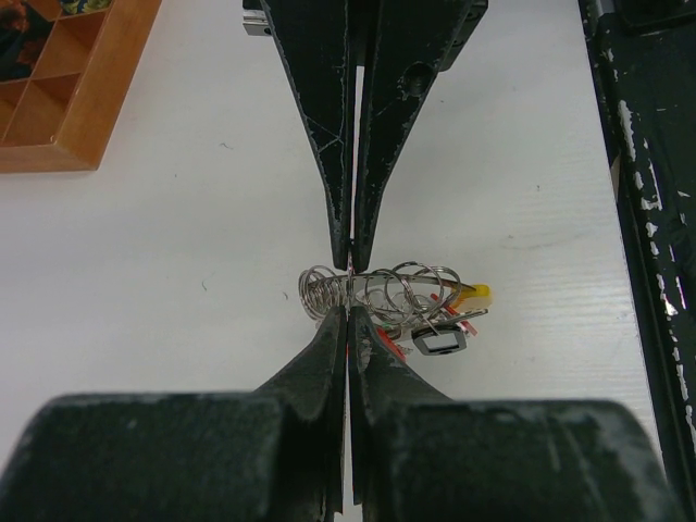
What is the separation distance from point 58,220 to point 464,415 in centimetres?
52.1

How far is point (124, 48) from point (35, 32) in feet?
0.332

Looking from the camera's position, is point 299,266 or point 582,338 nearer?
point 582,338

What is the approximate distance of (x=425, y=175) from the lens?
31.6 centimetres

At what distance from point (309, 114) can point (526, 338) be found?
0.203 metres

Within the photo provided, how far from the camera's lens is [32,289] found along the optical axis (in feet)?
1.377

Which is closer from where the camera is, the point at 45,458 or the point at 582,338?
the point at 45,458

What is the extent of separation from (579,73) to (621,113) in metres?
0.046

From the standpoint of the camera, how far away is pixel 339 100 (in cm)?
11.1

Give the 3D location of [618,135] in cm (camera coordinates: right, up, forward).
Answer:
(17.6, 8.3, 28.0)

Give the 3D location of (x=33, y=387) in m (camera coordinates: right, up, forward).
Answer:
(-0.289, -0.115, 0.377)

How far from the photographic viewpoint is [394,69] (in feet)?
0.341

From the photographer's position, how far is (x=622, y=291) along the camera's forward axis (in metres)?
0.248

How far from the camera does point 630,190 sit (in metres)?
0.265

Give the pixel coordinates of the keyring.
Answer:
(375,291)

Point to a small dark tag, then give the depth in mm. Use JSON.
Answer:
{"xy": [440, 343], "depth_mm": 185}

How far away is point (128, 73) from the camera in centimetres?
47.4

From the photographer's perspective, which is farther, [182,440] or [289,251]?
[289,251]

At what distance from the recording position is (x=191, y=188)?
39.1 cm

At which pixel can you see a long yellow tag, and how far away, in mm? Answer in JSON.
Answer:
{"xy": [474, 295], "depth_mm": 190}
